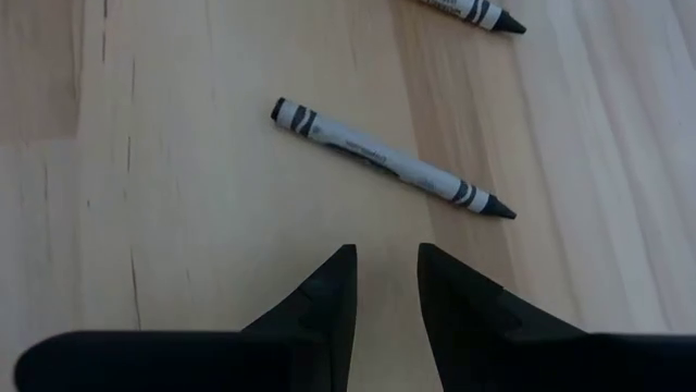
Fingertips: closer than 2 cm to the grey crayon at pixel 386,157? Answer in JSON.

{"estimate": false}

